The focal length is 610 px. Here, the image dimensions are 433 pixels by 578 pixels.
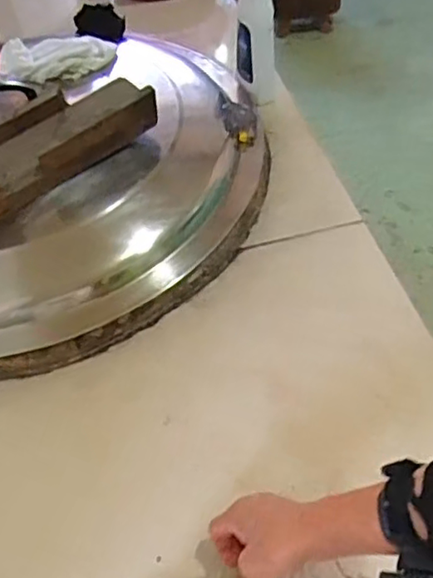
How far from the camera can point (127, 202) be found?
0.85m

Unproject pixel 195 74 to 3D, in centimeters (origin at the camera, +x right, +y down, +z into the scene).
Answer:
(-3.6, -37.7, 104.9)

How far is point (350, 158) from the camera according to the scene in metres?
1.82

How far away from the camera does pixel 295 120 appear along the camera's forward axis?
1014 mm

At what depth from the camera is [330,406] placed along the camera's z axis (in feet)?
2.18

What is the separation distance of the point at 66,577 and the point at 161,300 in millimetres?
325

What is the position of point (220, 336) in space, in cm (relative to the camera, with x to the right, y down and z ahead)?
(0.5, 5.6, 72.8)

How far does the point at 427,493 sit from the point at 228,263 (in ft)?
1.49

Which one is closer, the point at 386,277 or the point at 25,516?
the point at 25,516

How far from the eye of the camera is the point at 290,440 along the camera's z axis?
0.65 meters

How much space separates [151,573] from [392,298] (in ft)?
1.33

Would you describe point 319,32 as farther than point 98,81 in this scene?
Yes

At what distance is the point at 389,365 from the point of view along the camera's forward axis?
27.04 inches

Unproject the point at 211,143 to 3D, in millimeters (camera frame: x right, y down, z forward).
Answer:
(-9, -250, 1031)

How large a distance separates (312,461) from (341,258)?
276 mm

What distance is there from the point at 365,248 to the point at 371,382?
198mm

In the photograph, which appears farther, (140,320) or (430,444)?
(140,320)

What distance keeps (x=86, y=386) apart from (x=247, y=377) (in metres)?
0.19

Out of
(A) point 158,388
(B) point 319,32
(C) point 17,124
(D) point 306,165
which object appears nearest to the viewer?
(A) point 158,388

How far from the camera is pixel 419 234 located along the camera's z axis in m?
1.62

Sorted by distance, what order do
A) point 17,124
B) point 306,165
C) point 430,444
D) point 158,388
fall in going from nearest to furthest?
1. point 430,444
2. point 158,388
3. point 17,124
4. point 306,165

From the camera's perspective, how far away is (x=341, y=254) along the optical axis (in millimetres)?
793

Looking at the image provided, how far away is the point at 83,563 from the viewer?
0.59 metres
